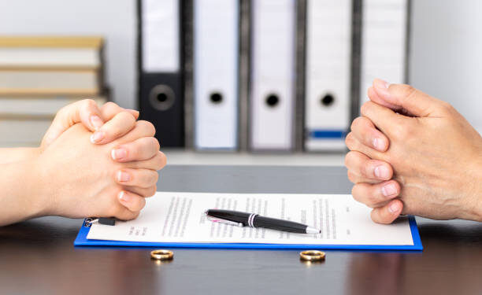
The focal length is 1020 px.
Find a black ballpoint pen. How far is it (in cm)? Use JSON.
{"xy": [257, 221], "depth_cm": 94.3}
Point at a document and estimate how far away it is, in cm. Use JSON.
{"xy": [281, 206], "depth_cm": 100.8}
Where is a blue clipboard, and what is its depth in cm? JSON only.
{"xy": [173, 245], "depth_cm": 90.5}
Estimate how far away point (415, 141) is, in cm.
93.8
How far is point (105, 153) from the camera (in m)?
0.958
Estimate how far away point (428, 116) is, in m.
0.943
